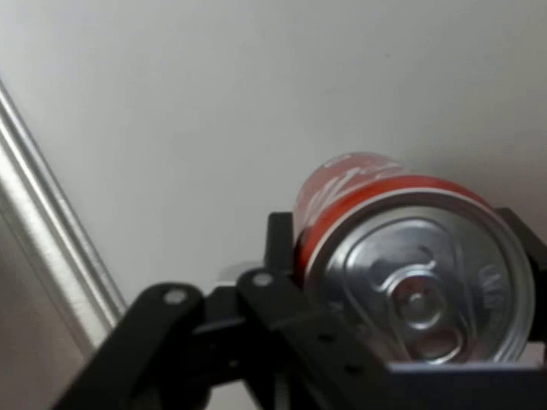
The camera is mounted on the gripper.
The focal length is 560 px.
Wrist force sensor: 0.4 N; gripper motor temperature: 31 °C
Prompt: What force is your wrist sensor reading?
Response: My wrist force sensor reads 0.4 N.

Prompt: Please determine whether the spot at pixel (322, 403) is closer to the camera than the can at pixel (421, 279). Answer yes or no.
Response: Yes

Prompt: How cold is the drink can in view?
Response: I can't tell from a photo

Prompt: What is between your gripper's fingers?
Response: A red and silver can

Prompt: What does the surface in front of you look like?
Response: It is a plain, smooth, light grey or whitish surface with a shiny metallic strip along the left side.

